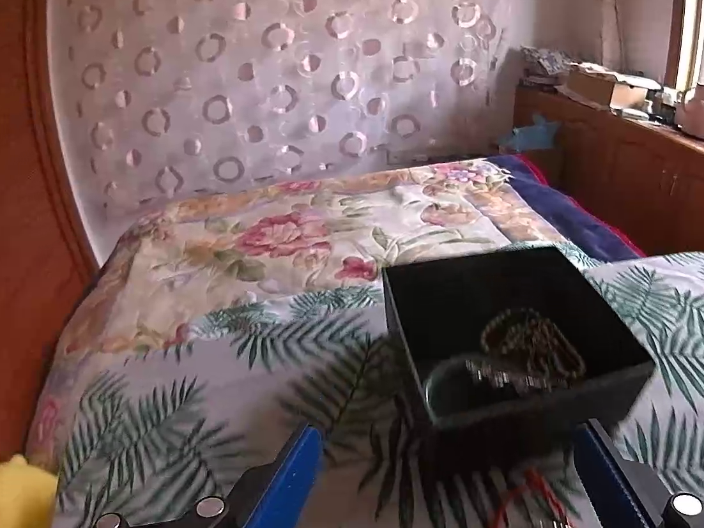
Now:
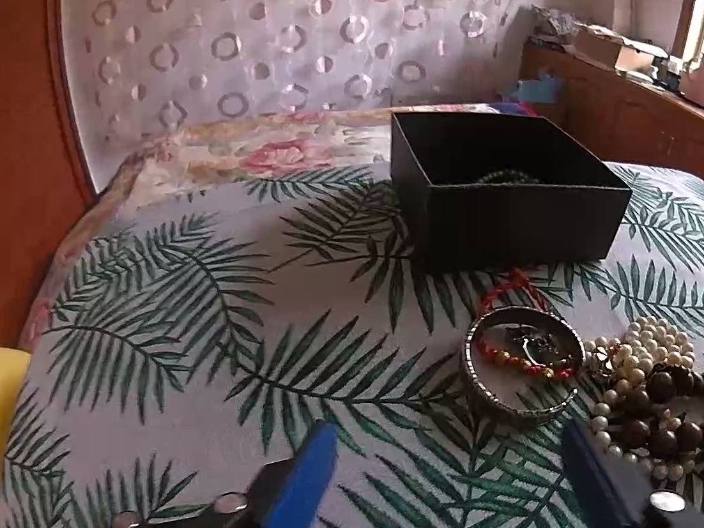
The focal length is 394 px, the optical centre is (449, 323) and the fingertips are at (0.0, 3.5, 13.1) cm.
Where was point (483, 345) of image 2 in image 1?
out of view
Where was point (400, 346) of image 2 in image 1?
out of view
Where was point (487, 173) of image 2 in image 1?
[492, 318]
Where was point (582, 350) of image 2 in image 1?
out of view
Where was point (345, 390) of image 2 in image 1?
out of view
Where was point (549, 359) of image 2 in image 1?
out of view
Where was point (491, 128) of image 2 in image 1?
[493, 275]
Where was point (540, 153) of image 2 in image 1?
[549, 293]
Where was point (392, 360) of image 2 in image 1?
out of view
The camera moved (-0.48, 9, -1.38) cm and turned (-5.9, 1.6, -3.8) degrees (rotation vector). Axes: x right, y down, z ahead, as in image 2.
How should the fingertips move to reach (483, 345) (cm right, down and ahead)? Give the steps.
Match in image 1: out of view, so can't triangulate
Depth ≈ 18.6 cm
Right of the camera = (x − centre x) × depth / focal length = (483 − 449) × 18.6 / 394 = 1.6 cm
Down from the camera = (y − centre y) × depth / focal length = (345 − 323) × 18.6 / 394 = 1.0 cm
From the fingertips = (right, down, depth) − fingertips = (1.6, 1.0, 18.6) − (0.0, 3.5, 13.1) = (1.6, -2.5, 5.5) cm
Between the fingers? no
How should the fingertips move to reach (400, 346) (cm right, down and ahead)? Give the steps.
Match in image 1: out of view, so can't triangulate
Depth ≈ 18.6 cm
Right of the camera = (x − centre x) × depth / focal length = (400 − 449) × 18.6 / 394 = -2.3 cm
Down from the camera = (y − centre y) × depth / focal length = (346 − 323) × 18.6 / 394 = 1.1 cm
From the fingertips = (right, down, depth) − fingertips = (-2.3, 1.1, 18.6) − (0.0, 3.5, 13.1) = (-2.3, -2.4, 5.5) cm
Between the fingers? no
